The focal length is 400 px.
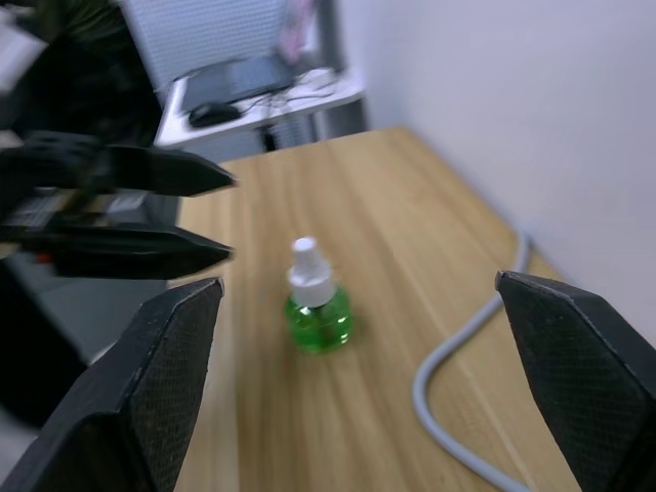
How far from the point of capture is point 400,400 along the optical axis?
24.3 cm

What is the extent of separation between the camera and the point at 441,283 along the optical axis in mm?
310

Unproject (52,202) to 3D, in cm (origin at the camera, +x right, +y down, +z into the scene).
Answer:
(-12.5, -2.0, 18.0)

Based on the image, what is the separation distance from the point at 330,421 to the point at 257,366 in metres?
0.06

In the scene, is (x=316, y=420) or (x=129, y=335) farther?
(x=316, y=420)

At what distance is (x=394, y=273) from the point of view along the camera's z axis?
33.0cm

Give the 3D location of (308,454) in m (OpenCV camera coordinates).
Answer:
(-0.011, 0.118, 0.225)

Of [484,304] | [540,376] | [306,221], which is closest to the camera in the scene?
[540,376]

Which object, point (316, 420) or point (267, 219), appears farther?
point (267, 219)

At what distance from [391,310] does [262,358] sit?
99mm

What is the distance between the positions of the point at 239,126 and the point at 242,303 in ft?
1.88

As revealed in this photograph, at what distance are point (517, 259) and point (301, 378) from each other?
188mm

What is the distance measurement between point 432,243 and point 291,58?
758 mm

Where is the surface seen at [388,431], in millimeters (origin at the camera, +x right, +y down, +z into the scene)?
(35, 107, 231)

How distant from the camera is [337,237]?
1.255 feet

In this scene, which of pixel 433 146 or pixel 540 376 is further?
pixel 433 146

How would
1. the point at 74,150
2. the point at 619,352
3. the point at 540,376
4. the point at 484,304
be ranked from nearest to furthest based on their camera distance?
the point at 619,352 → the point at 540,376 → the point at 74,150 → the point at 484,304

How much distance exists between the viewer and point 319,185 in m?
0.47

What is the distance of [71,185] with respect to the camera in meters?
0.19

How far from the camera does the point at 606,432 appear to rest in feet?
0.21

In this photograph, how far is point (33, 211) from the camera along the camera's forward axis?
0.17 meters

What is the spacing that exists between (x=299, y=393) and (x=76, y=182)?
0.17 meters

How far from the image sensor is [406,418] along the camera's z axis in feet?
0.77
